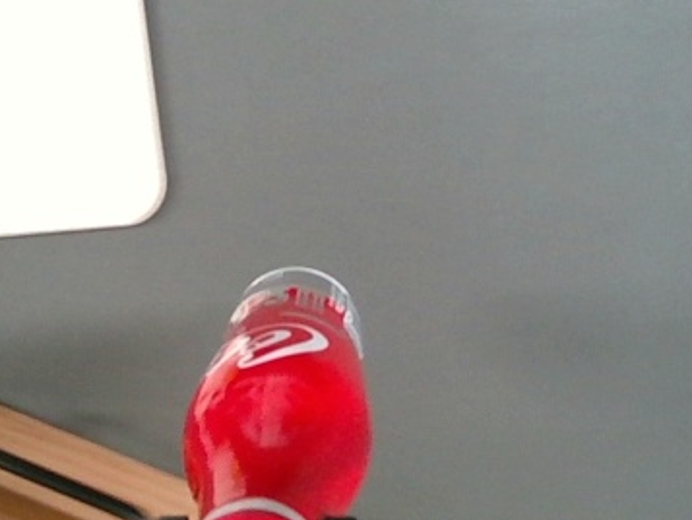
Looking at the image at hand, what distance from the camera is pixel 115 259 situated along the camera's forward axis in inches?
22.30

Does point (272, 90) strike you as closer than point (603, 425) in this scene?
Yes

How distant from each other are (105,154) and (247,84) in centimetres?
11.7

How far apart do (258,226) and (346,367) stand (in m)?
0.374

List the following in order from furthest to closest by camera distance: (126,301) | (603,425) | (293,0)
(603,425), (126,301), (293,0)

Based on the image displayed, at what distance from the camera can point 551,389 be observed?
23.82 inches

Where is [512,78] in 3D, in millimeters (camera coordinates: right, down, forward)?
(119, -131, 557)

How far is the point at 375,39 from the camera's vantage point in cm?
54.7

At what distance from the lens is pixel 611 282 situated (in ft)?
1.938

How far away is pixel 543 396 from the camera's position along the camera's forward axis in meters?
0.606

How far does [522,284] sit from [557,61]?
16.5 centimetres

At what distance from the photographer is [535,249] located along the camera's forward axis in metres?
0.583

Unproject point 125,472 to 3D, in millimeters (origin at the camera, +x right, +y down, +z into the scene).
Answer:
(-171, 164, 559)

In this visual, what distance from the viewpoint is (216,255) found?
570 millimetres

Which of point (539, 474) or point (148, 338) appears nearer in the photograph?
point (148, 338)

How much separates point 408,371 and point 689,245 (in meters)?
0.234

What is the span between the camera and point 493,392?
0.603 metres

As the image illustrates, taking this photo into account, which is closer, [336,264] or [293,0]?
[293,0]

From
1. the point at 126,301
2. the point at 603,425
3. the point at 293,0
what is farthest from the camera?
the point at 603,425

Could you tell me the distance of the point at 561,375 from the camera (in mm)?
603

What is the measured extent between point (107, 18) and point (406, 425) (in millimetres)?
384

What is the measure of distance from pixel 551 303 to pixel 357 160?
0.188m

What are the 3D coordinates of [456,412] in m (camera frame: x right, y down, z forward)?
(0.088, 0.123, 0.605)
